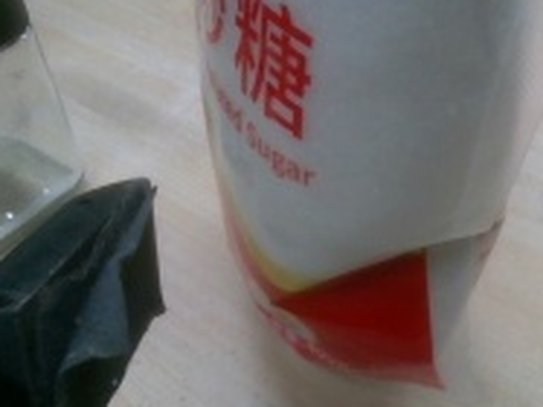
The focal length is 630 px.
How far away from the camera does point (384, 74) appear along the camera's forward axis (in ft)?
0.299

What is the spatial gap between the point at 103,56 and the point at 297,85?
0.818 ft

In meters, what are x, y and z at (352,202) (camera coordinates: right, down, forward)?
(0.015, 0.000, 0.113)

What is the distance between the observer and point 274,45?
0.338 feet

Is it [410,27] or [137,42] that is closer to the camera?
[410,27]

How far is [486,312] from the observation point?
18.9cm

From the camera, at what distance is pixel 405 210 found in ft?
0.369

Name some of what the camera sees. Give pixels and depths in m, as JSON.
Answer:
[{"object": "pouch", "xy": [364, 39], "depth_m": 0.089}]

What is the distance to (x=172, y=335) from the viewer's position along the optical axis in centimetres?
19.9

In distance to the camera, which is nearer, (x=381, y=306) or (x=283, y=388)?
(x=381, y=306)

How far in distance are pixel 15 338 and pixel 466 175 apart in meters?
0.073

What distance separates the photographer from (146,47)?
330 millimetres

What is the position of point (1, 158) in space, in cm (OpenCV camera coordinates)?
(-8.6, -1.5, 21.3)

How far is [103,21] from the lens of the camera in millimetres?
357

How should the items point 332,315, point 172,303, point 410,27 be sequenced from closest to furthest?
point 410,27, point 332,315, point 172,303

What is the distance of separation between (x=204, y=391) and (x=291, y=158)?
9.6 centimetres

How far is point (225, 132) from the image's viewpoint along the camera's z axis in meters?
0.134
